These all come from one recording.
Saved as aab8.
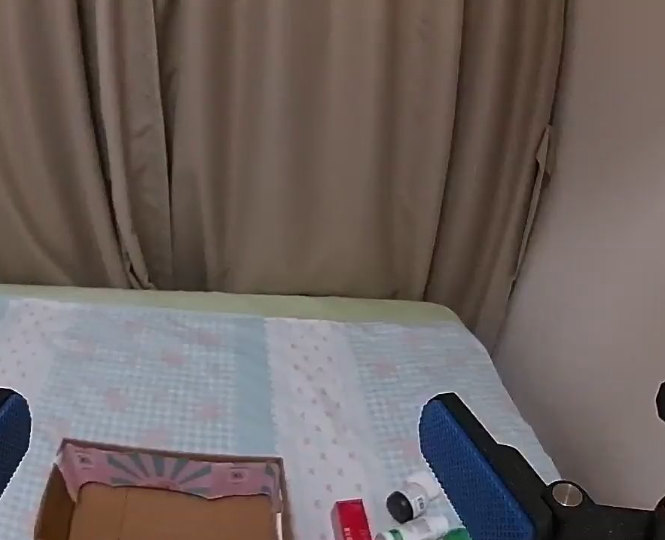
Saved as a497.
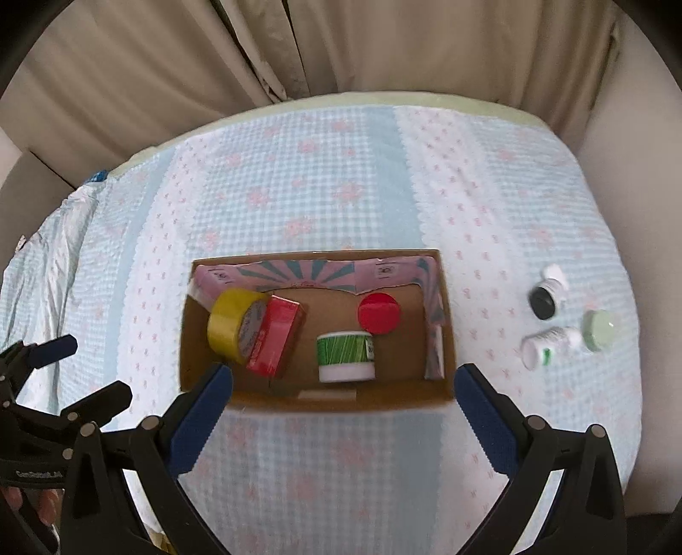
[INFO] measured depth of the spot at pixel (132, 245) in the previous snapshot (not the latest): 95.6 cm
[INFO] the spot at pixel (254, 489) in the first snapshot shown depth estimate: 62.7 cm
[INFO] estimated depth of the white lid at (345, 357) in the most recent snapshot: 27.7 cm
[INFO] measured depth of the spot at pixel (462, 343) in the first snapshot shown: 111.7 cm
